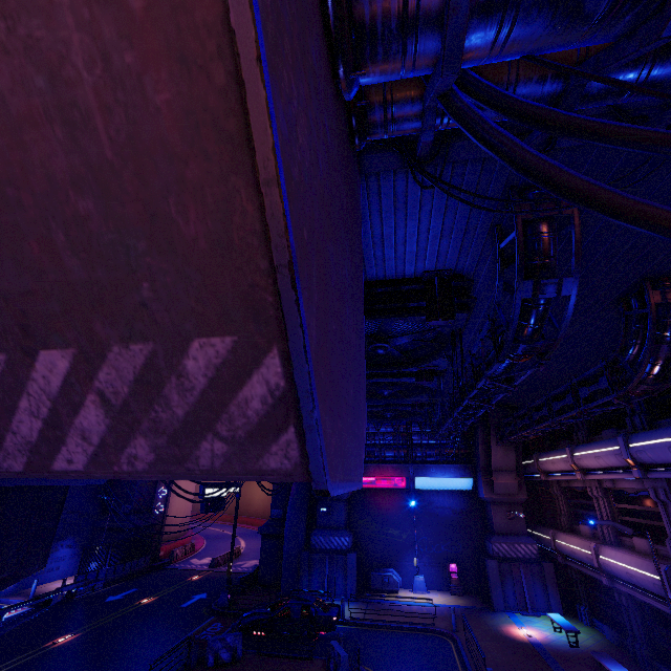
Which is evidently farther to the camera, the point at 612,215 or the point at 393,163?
the point at 393,163

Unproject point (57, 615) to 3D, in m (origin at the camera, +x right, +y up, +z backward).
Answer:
(-16.74, -16.86, -20.17)

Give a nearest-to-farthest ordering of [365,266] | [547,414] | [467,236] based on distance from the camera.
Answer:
[467,236] → [365,266] → [547,414]

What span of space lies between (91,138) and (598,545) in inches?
928

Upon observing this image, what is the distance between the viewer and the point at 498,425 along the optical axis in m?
23.2

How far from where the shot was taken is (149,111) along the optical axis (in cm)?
120

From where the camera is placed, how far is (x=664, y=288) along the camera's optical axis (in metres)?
9.22

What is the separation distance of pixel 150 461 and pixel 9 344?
2.96ft

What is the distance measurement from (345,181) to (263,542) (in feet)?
100

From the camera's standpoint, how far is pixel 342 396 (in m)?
2.29

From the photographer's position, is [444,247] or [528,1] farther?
[444,247]

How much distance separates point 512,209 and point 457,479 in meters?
25.6

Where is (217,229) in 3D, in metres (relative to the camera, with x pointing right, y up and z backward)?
(-0.46, 0.42, -1.32)

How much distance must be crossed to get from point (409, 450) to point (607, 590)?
544 inches

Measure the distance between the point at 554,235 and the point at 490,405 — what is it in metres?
7.18

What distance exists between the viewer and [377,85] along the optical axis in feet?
12.5

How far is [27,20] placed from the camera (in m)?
1.14

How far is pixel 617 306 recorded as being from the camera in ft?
35.4

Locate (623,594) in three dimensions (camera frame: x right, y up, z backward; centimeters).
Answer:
(1373, -1238, -1600)

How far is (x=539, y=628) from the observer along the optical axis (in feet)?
61.8

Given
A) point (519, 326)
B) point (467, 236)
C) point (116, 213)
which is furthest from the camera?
point (467, 236)

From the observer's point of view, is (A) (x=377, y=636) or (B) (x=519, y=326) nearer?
(B) (x=519, y=326)

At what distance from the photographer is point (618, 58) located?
9.31ft
